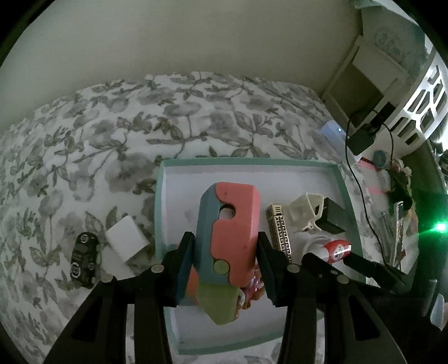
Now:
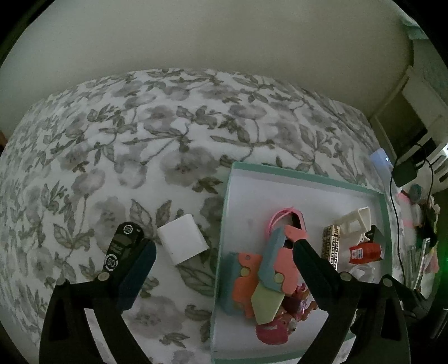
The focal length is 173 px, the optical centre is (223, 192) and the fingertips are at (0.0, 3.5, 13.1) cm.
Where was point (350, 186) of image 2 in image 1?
[295, 163]
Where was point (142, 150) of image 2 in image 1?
[89, 165]
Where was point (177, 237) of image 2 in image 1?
[121, 238]
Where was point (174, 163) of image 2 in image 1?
[116, 172]
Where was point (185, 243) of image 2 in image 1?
[127, 242]
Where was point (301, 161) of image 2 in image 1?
[237, 147]
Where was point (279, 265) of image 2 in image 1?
[217, 249]
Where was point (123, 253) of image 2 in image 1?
[83, 260]
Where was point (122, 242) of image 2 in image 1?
[81, 250]
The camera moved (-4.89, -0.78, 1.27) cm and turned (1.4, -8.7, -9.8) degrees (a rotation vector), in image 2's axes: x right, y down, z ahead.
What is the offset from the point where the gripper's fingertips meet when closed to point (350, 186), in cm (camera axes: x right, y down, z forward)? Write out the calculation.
Match in image 1: (295, 163)
Lens distortion: too large to triangulate
Depth ≈ 21.6 cm
Right of the camera ≈ 19.9 cm
Down from the camera ≈ -0.9 cm
From the fingertips = (right, down, depth) − fingertips = (19.9, -0.9, 21.6) − (0.0, 3.5, 13.1) = (19.9, -4.4, 8.5) cm
Between the fingers? no
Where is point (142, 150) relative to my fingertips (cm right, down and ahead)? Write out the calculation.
Match in image 1: (89, 165)
Lens distortion: too large to triangulate
Depth ≈ 21.8 cm
Right of the camera ≈ -11.3 cm
Down from the camera ≈ -5.9 cm
From the fingertips = (right, down, depth) − fingertips = (-11.3, -5.9, 21.8) − (0.0, 3.5, 13.1) = (-11.3, -9.4, 8.7) cm
Between the fingers? no
